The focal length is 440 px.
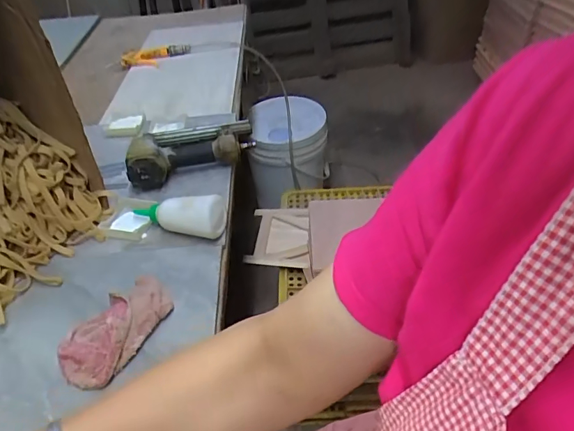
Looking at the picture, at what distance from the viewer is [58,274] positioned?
0.632 m

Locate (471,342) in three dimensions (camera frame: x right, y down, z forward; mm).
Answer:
(87, 60, 207)

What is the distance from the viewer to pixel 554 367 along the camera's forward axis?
0.578ft

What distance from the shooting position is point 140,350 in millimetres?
529

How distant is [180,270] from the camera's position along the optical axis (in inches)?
24.64

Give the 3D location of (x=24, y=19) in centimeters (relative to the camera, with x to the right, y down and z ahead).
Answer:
(-32.2, -24.0, 53.6)

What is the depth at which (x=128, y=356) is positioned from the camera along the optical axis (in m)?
0.522

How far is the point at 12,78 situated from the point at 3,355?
1.252 ft

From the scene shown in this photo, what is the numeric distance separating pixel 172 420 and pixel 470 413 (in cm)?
20.1

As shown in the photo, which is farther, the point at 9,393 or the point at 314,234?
the point at 314,234

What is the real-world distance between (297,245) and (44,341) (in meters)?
0.693

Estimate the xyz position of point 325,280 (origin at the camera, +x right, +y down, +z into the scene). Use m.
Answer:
(0.026, 0.044, 0.297)

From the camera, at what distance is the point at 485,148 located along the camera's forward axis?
197 mm

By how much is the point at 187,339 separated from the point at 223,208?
0.206 metres

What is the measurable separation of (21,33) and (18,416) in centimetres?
45.9

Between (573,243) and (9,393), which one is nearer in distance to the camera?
(573,243)

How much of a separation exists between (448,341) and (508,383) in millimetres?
34

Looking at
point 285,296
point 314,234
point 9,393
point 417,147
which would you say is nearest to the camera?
point 9,393

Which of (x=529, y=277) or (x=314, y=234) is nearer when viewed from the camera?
(x=529, y=277)

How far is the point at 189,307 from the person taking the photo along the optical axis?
0.584 m

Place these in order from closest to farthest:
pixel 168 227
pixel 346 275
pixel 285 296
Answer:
pixel 346 275 → pixel 168 227 → pixel 285 296

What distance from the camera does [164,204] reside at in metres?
0.677

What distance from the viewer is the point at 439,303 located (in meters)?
0.213
